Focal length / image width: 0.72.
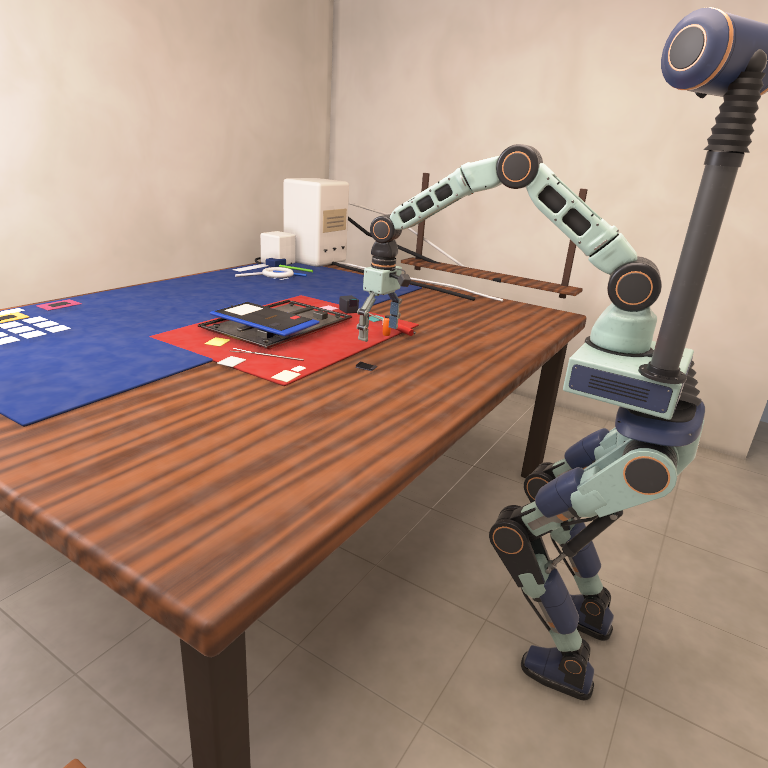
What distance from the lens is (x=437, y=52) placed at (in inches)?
115.50

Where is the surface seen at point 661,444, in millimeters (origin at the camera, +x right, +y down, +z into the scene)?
(577, 126, 1160)

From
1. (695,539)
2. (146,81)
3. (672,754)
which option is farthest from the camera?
(146,81)

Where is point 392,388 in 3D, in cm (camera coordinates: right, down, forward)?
(2.1, 1.1, 139.9)

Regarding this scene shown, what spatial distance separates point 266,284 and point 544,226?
1526 mm

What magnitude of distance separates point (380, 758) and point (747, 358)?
93.03 inches

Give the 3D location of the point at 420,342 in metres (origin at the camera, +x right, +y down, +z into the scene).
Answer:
(0.114, -0.129, 1.740)

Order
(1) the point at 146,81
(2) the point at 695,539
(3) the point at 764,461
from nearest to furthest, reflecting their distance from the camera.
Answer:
1. (2) the point at 695,539
2. (1) the point at 146,81
3. (3) the point at 764,461

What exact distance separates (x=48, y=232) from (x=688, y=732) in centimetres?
266.4

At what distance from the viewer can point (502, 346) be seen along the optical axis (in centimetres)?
175.9

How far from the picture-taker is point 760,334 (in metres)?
2.544

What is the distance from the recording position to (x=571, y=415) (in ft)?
10.064

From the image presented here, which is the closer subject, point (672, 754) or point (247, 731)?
point (247, 731)

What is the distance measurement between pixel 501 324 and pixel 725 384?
1.426m

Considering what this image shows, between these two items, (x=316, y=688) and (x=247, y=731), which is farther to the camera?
(x=316, y=688)

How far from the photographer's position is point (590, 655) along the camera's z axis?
1596mm

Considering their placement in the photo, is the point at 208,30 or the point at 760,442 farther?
the point at 760,442

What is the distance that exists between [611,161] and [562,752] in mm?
2436

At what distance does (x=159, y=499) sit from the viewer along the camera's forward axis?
3.013ft

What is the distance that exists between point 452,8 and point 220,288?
1943 mm

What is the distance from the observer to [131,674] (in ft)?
4.732

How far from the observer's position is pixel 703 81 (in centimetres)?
89.8

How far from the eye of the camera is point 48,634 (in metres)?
1.537
